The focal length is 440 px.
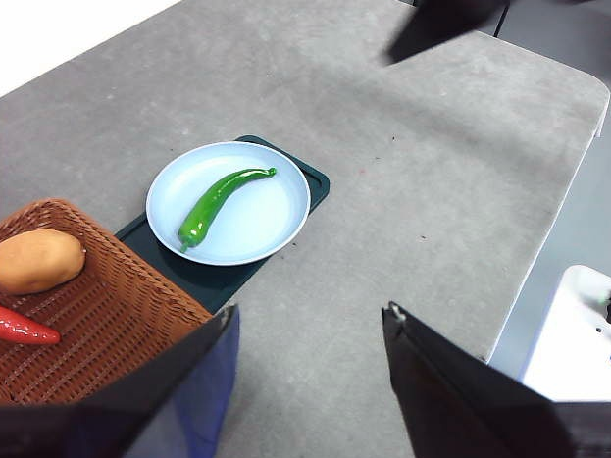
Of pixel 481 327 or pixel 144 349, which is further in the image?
pixel 481 327

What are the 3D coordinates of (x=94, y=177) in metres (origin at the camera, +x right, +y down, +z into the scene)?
(-0.282, -0.070, 0.604)

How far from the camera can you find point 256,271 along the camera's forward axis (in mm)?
528

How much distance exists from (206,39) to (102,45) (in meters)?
0.177

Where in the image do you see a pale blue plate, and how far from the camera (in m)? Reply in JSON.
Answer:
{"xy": [272, 217], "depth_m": 0.571}

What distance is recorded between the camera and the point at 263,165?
0.622 m

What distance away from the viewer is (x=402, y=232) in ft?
1.873

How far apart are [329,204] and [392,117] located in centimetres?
21.4

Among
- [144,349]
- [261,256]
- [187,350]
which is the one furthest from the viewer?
[261,256]

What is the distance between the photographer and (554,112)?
0.734m

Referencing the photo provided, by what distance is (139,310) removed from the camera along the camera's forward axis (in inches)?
18.59

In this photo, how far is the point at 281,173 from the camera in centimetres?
61.4

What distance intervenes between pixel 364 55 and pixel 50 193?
1.830ft

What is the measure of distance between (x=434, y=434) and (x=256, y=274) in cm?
43.9

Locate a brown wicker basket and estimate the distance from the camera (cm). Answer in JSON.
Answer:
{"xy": [101, 316], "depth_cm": 47.2}

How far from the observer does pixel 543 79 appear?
30.98 inches

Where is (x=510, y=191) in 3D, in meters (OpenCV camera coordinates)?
(0.288, -0.052, 0.623)

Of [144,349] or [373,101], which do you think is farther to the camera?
[373,101]

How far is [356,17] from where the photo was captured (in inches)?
34.75
